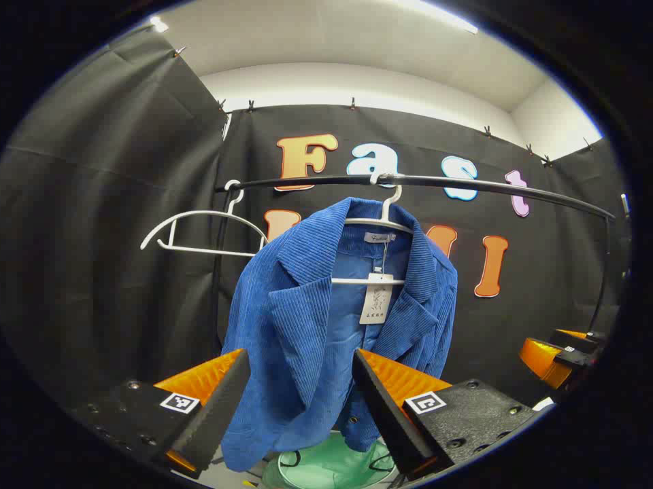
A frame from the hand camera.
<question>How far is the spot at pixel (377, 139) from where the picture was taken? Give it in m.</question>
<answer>The spot at pixel (377, 139) sits about 0.875 m away.</answer>
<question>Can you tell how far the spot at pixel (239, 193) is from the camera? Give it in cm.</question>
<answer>I'd estimate 48.3 cm.</answer>
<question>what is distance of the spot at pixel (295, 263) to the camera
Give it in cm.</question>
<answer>It's roughly 25.3 cm from the lens.</answer>
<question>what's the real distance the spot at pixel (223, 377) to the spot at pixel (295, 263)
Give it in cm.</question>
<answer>About 17.5 cm.</answer>
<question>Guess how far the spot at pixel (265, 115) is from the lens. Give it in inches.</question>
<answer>I'd say 38.1 in.</answer>
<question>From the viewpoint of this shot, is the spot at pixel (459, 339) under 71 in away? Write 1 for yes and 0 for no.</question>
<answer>1</answer>
